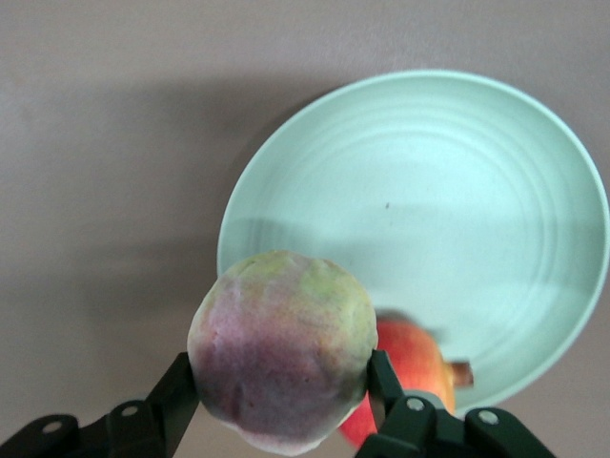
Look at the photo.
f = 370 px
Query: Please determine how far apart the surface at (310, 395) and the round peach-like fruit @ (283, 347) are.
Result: Approx. 1.8 centimeters.
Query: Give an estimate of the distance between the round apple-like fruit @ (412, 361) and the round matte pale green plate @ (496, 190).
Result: Approx. 10.9 centimeters.
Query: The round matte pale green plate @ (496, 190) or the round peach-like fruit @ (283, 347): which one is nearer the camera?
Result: The round peach-like fruit.
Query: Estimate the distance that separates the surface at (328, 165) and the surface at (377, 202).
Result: Approx. 3.7 centimeters.
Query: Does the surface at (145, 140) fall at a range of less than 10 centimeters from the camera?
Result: No.
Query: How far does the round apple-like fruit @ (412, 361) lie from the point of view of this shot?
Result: Approx. 20.4 centimeters.
